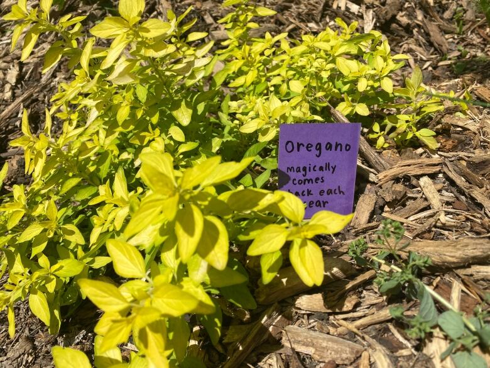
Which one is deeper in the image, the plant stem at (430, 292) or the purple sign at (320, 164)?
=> The purple sign is farther.
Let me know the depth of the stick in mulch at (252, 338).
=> Around 0.445 metres.
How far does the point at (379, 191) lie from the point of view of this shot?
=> The camera is 0.527 metres from the point at (379, 191).
